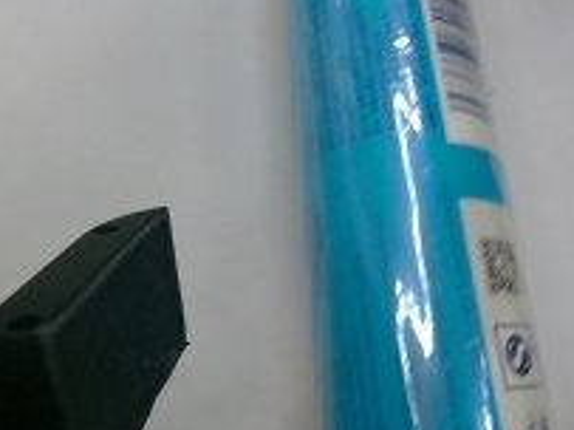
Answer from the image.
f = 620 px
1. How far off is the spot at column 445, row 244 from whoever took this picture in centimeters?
~14.4 cm.
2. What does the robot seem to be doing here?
Probably reaching for a packaged item
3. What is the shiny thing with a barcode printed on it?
A blue plastic-wrapped package
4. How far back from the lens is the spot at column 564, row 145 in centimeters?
~21.5 cm.
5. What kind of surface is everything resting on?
A plain white surface
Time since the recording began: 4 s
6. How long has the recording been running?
4 seconds
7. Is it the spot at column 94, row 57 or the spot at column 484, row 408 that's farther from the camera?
The spot at column 94, row 57.
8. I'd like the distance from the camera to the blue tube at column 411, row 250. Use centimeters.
~14.5 cm.
